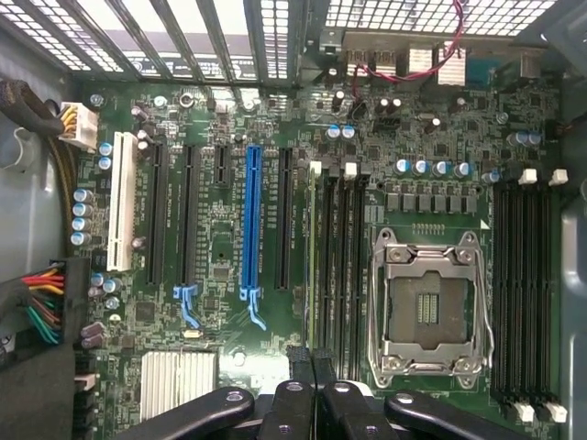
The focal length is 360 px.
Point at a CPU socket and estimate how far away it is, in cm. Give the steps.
Position in the image: (426, 291)
Edges: (430, 374), (431, 245)
Size in the image = √((431 - 430)² + (374 - 245)²) = 129 px
Real size ≈ 8.2 cm
Distance from the camera = focal length × real size / size in the image = 360 × 8.2 / 129 = 22.9 cm
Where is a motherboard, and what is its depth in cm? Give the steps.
Position in the image: (315, 217)
Edges: (92, 260), (557, 260)
Size in the image = 557 - 92 = 465 px
Real size ≈ 30.5 cm
Distance from the camera = focal length × real size / size in the image = 360 × 30.5 / 465 = 23.6 cm
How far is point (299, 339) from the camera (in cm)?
23.3
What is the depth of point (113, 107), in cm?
23.6
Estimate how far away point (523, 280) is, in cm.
23.8
